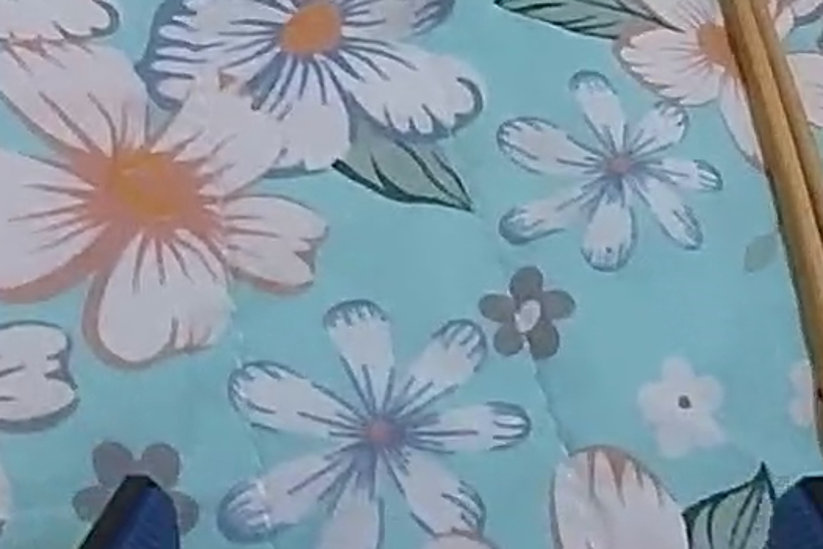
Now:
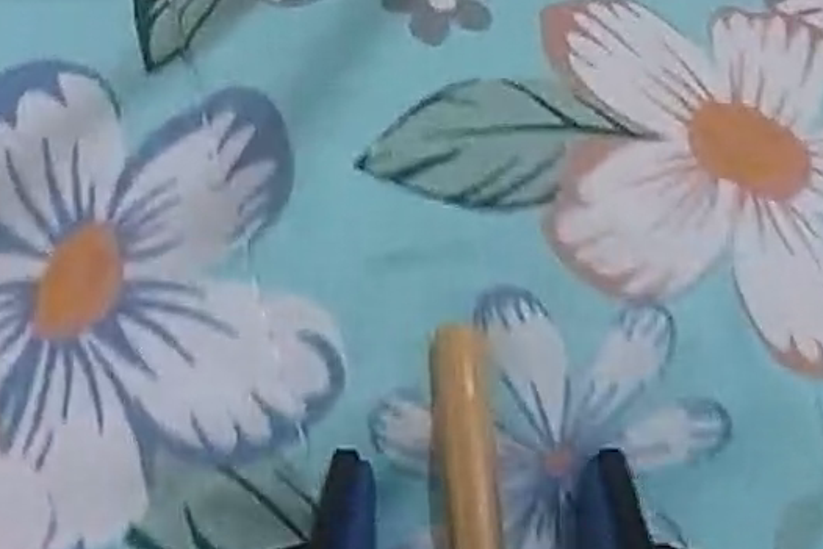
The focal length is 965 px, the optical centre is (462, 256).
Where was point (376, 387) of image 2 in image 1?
[503, 113]
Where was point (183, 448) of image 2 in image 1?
[377, 125]
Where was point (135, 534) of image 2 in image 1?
[339, 164]
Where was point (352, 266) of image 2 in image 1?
[491, 53]
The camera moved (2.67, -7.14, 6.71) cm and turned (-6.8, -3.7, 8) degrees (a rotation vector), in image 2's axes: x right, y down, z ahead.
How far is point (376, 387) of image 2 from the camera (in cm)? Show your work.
In image 1: (503, 113)
Lens distortion: small
Corrected for the turn = (503, 113) rotated by (6.8, 3.7, -8) degrees = (538, -16)
Shift in y = -16 − 387 = -403 px
Pixels from centre = -16 − 256 = -272 px
Depth = (focal length × move down − pixels from centre × move ahead) ÷ shift = (965 × (-7.14) − (-272) × 6.71) ÷ (-403) = (-6890.1 − (-1825.12)) ÷ (-403) = -5064.98 ÷ (-403) = 12.6 cm
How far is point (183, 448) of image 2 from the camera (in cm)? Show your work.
In image 1: (377, 125)
Lens distortion: too large to triangulate
Depth by eye ≈ 11.8 cm
